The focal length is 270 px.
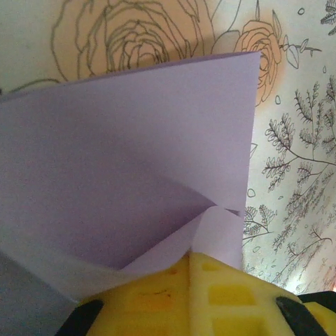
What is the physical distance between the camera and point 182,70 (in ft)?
0.206

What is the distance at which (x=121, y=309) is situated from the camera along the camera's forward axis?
6.1 cm

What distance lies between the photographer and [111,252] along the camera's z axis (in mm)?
69

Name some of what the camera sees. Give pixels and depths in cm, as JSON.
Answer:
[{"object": "paper", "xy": [96, 161], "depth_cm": 5.7}]

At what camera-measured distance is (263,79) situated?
0.089 m

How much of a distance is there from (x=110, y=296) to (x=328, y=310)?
0.110 meters

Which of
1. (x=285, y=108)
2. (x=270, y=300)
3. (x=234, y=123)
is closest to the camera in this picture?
(x=270, y=300)

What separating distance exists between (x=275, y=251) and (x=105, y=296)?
0.110m

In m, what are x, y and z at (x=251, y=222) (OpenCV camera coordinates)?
(0.036, 0.024, 0.116)

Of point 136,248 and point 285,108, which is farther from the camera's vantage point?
point 285,108

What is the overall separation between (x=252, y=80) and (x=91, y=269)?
0.069 meters

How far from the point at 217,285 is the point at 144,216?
0.026 meters

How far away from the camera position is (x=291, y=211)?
143 millimetres

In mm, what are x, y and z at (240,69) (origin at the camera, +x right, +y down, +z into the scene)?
(20, -28, 75)

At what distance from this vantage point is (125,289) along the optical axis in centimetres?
6.9

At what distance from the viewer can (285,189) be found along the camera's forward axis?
0.129 metres

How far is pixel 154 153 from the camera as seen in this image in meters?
0.066

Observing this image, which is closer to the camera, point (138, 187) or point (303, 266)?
point (138, 187)
